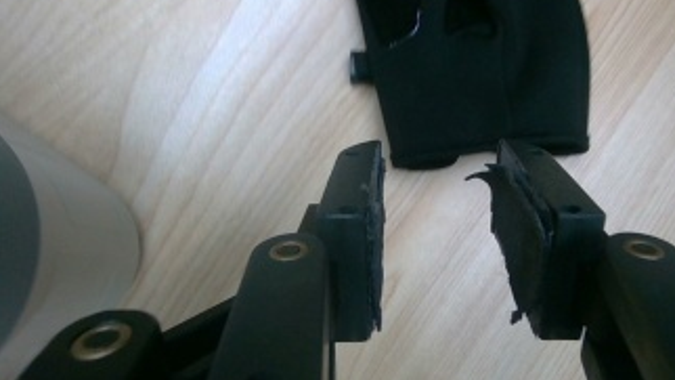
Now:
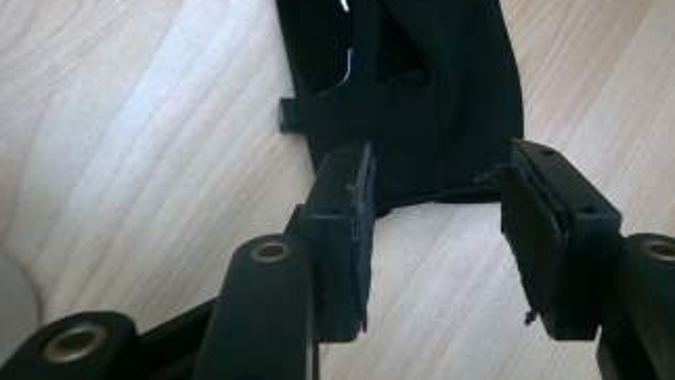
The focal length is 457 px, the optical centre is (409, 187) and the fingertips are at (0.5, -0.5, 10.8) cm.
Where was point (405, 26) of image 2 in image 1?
out of view
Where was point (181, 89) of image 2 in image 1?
[259, 41]
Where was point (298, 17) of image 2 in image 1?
out of view
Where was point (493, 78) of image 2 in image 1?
[561, 31]
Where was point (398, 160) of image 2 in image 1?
[465, 112]
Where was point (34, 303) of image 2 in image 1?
[136, 234]
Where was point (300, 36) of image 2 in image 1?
out of view
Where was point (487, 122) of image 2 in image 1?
[554, 76]
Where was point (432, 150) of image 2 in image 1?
[499, 101]
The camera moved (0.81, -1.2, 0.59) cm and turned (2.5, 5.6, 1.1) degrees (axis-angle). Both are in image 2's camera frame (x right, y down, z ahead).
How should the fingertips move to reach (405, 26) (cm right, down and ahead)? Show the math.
In image 1: out of view, so can't triangulate
Estimated depth ~ 18.4 cm
Right of the camera = (x - centre x) * depth / focal length = (405 - 409) * 18.4 / 457 = -0.2 cm
Down from the camera = (y - centre y) * depth / focal length = (26 - 187) * 18.4 / 457 = -6.5 cm
Offset = (right, down, depth) - fingertips = (-0.2, -6.5, 18.4) - (0.5, -0.5, 10.8) = (-0.7, -6.0, 7.6) cm
Between the fingers? no
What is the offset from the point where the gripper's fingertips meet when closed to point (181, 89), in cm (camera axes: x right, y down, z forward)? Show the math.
In image 1: (259, 41)
Lens distortion: small
Without the rotation = (259, 41) rotated by (-2.5, -5.6, -1.1) degrees = (207, 61)
Disparity in y = 61 - 89 = -28 px
Pixels from centre = 61 - 187 = -126 px
Depth = (focal length * move down - pixels from centre * move ahead) / disparity = (457 * (-1.2) - (-126) * 0.59) / (-28) = (-548.4 - (-74.34)) / (-28) = -474.06 / (-28) = 16.9 cm
Right of the camera = (x - centre x) * depth / focal length = (181 - 409) * 16.9 / 457 = -8.4 cm
Down from the camera = (y - centre y) * depth / focal length = (89 - 187) * 16.9 / 457 = -3.6 cm
Offset = (right, down, depth) - fingertips = (-8.4, -3.6, 16.9) - (0.5, -0.5, 10.8) = (-8.9, -3.1, 6.1) cm
Between the fingers? no
